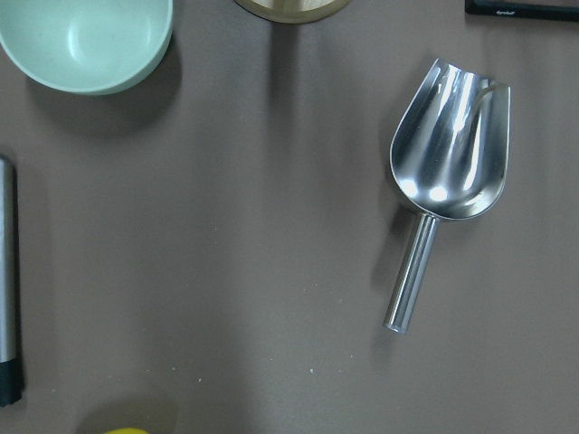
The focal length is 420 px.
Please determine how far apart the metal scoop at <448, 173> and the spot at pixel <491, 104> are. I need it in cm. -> 7 cm
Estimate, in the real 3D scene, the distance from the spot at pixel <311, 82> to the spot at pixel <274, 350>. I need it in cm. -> 24 cm
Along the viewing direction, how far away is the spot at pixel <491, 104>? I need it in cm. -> 36 cm
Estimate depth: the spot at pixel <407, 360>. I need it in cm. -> 37 cm
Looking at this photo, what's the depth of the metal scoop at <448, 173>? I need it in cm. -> 36 cm
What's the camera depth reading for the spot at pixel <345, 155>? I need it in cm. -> 38 cm
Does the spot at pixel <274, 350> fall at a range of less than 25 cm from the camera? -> Nope
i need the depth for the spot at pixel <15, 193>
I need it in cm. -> 36 cm
